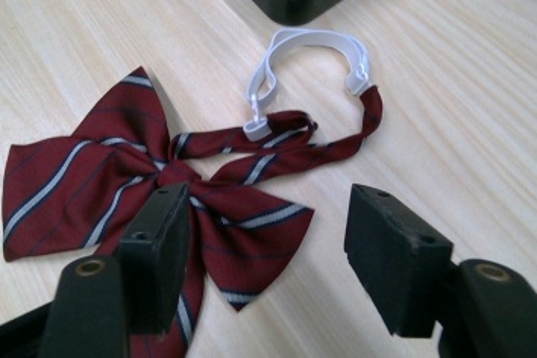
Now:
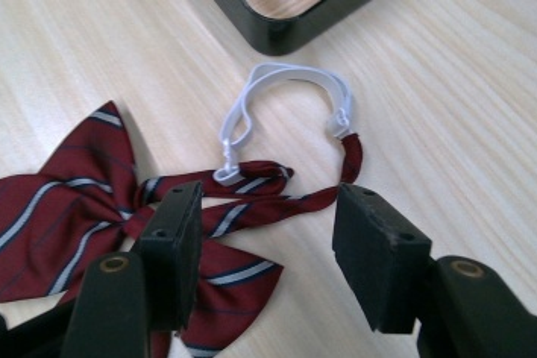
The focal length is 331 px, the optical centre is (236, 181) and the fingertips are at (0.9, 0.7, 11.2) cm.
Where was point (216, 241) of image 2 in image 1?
[248, 187]
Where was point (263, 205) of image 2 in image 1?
[290, 154]
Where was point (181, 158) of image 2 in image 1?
[208, 118]
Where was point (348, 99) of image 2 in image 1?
[364, 57]
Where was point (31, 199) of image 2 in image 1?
[65, 159]
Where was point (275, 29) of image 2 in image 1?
[293, 0]
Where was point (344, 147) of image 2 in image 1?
[363, 102]
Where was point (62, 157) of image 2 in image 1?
[95, 119]
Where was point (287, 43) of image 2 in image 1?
[303, 13]
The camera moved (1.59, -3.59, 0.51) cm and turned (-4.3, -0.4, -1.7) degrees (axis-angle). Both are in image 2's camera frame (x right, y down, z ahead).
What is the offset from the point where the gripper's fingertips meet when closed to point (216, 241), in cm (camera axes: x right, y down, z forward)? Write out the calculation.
In image 1: (248, 187)
Lens distortion: small
Corrected for the turn = (248, 187) rotated by (4.3, 0.4, 1.7) degrees = (251, 163)
Shift in y = 163 - 241 = -78 px
Pixels from centre = 163 - 181 = -18 px
Depth = (focal length * move down - pixels from centre * move ahead) / shift = (331 * (-3.59) - (-18) * 0.51) / (-78) = (-1188.29 - (-9.18)) / (-78) = -1179.11 / (-78) = 15.1 cm
Right of the camera = (x - centre x) * depth / focal length = (216 - 236) * 15.1 / 331 = -0.9 cm
Down from the camera = (y - centre y) * depth / focal length = (241 - 181) * 15.1 / 331 = 2.7 cm
Offset = (right, down, depth) - fingertips = (-0.9, 2.7, 15.1) - (0.9, 0.7, 11.2) = (-1.8, 2.0, 3.9) cm
Is that point where the fingertips would close? no
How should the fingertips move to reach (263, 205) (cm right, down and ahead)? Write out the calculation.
In image 1: (290, 154)
Lens distortion: small
Corrected for the turn = (290, 154) rotated by (4.3, 0.4, 1.7) degrees = (294, 130)
Shift in y = 130 - 205 = -75 px
Pixels from centre = 130 - 181 = -51 px
Depth = (focal length * move down - pixels from centre * move ahead) / shift = (331 * (-3.59) - (-51) * 0.51) / (-75) = (-1188.29 - (-26.01)) / (-75) = -1162.28 / (-75) = 15.5 cm
Right of the camera = (x - centre x) * depth / focal length = (263 - 236) * 15.5 / 331 = 1.3 cm
Down from the camera = (y - centre y) * depth / focal length = (205 - 181) * 15.5 / 331 = 1.1 cm
Offset = (right, down, depth) - fingertips = (1.3, 1.1, 15.5) - (0.9, 0.7, 11.2) = (0.4, 0.4, 4.3) cm
Is that point where the fingertips would close? no
